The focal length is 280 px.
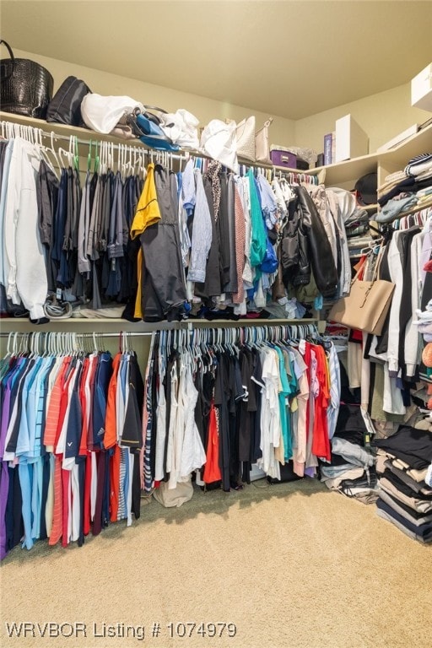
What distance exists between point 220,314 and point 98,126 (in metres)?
1.33

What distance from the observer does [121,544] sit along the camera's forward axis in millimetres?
1529

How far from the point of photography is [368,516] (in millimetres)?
1747

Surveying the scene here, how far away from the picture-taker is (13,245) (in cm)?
130

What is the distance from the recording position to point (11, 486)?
1.45 metres

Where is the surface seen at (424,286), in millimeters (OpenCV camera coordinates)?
(1138, -205, 1522)

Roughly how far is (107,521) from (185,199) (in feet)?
6.24

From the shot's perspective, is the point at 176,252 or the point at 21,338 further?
the point at 21,338

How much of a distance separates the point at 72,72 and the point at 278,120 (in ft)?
5.90

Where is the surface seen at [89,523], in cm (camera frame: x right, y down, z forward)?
(-72, 113, 158)

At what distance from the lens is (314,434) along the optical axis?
6.30ft

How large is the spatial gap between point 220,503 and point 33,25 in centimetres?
327

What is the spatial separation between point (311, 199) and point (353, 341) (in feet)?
3.41

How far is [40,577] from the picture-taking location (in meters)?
1.33

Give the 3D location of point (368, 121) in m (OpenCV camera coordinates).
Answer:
(1.31, -1.74, 2.40)

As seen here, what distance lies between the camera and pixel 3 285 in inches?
51.6

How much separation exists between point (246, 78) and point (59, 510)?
10.4ft

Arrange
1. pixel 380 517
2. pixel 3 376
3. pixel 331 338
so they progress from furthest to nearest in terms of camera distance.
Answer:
pixel 331 338 > pixel 380 517 > pixel 3 376

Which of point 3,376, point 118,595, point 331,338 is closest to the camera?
point 118,595

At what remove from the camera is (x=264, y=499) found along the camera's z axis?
1.92 m

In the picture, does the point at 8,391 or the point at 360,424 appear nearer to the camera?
the point at 8,391

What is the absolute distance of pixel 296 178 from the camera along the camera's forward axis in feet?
7.13

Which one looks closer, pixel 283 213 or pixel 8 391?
pixel 8 391
